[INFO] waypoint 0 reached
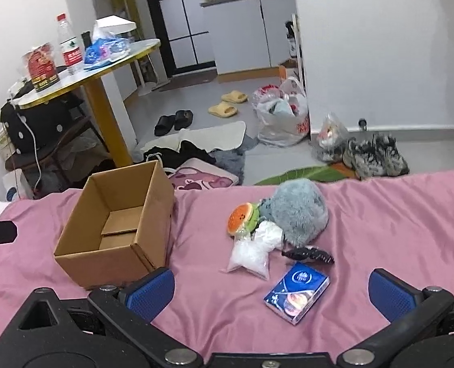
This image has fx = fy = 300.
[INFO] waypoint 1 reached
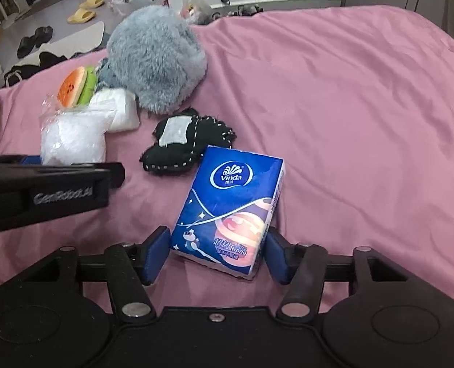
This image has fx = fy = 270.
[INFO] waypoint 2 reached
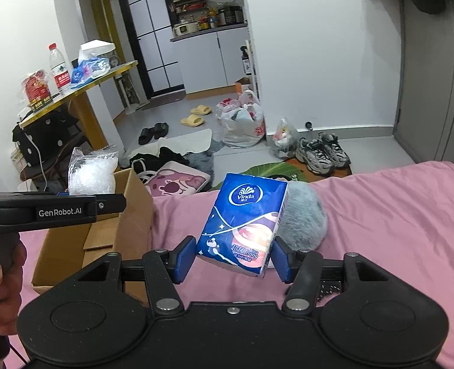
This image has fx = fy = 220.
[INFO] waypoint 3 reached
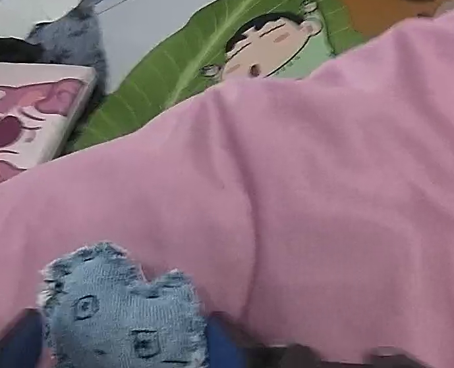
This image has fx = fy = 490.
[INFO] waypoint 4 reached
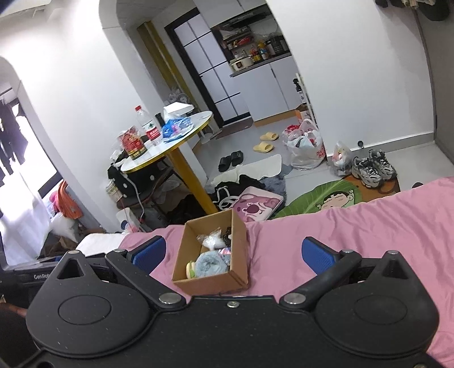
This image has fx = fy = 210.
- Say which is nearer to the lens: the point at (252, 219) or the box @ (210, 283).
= box @ (210, 283)
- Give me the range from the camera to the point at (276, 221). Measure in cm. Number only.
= 57.8
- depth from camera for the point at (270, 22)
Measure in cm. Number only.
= 208.4
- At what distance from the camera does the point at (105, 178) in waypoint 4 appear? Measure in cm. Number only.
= 148.7
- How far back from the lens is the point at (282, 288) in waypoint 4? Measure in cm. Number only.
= 41.1
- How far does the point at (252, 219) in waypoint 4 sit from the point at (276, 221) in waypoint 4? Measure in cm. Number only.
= 63.3
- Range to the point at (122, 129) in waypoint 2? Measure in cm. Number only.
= 217.5
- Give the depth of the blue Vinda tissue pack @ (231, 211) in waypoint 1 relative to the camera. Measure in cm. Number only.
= 13.6
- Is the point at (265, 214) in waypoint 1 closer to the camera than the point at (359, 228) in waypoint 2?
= yes
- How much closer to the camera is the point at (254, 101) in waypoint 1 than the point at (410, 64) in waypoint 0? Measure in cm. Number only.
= 89.5
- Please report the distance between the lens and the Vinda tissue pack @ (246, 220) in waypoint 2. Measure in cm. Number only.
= 13.6
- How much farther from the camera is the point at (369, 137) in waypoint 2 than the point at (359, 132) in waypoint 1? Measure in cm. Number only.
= 102.7
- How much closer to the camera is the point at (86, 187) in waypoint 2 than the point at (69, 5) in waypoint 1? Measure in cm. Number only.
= 135.9
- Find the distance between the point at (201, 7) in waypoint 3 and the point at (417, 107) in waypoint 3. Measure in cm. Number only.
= 89.4
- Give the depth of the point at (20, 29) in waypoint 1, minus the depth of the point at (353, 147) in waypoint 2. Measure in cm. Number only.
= 33.1
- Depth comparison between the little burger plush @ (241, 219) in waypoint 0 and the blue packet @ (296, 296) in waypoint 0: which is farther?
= little burger plush
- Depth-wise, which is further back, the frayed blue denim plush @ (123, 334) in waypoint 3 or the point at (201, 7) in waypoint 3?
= point at (201, 7) in waypoint 3
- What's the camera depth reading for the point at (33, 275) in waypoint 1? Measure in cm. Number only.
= 6.6
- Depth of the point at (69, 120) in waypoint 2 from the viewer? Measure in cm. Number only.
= 107.1
